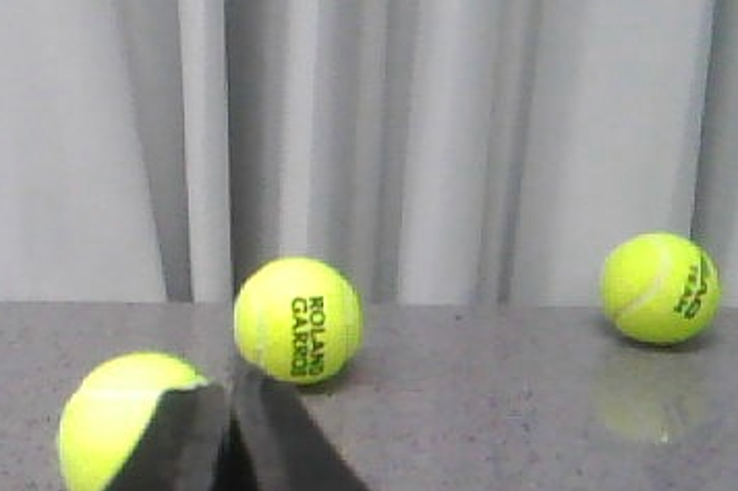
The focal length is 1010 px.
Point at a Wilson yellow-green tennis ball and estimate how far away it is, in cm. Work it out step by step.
Position in the image: (660, 280)
Edges: (661, 233), (661, 342)
Span in pixels = 342 − 233 = 109 px
Physical span ≈ 6.4 cm
Distance = focal length × physical span / span in pixels = 1010 × 6.4 / 109 = 59.3 cm
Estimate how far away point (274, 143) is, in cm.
67.4
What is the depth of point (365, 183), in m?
0.682
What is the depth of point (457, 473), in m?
0.456
